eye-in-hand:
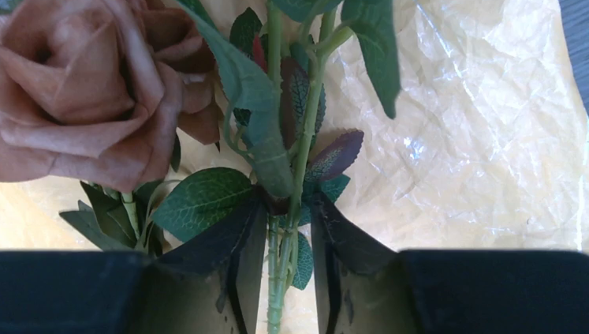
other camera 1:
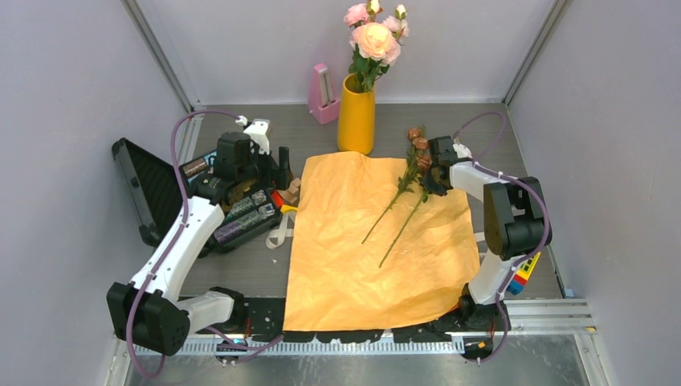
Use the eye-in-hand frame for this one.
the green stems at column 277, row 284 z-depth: 6.2 inches.
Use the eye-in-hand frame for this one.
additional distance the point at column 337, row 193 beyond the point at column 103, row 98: 2.4 inches.
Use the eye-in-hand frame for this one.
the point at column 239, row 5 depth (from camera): 5.0 inches.
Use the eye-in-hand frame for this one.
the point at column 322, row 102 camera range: 5.1 inches.
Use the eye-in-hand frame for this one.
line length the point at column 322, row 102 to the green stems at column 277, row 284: 3.3 inches.
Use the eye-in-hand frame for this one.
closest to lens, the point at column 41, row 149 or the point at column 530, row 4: The point at column 41, row 149.
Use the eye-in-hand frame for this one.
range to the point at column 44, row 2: 3.2 inches.
